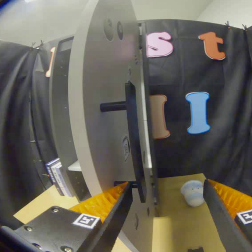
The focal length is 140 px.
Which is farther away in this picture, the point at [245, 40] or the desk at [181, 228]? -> The point at [245, 40] sits farther back.
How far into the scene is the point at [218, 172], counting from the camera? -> 0.910 metres from the camera.
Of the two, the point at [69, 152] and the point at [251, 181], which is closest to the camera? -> the point at [69, 152]
